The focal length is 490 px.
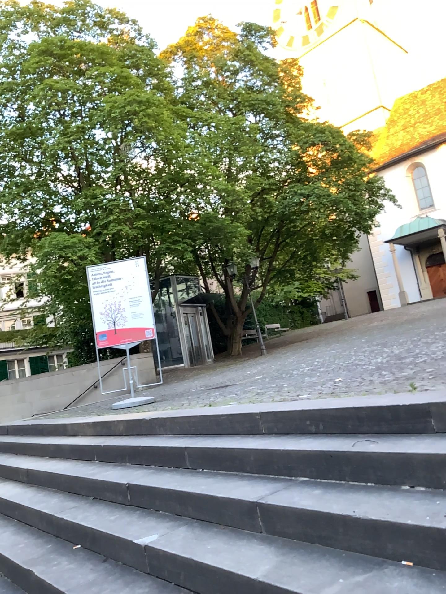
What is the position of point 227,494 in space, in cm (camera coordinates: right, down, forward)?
(3, 104, 249)

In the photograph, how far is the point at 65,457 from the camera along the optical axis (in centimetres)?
441

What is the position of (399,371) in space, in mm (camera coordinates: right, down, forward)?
(1435, 653, 3957)

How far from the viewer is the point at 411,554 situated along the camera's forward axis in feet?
5.57

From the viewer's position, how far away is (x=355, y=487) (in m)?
2.14

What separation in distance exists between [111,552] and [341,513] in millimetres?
1459

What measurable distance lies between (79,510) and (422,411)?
2354 mm

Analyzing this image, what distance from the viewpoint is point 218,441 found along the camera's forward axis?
331 centimetres

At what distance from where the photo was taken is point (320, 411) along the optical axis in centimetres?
283

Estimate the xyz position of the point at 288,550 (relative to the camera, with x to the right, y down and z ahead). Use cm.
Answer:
(27, 106, 201)

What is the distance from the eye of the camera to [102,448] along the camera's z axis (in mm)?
4262

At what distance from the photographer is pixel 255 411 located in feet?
10.6

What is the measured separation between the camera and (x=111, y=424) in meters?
4.57

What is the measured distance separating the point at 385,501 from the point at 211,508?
0.97 m

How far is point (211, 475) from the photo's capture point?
2.87m
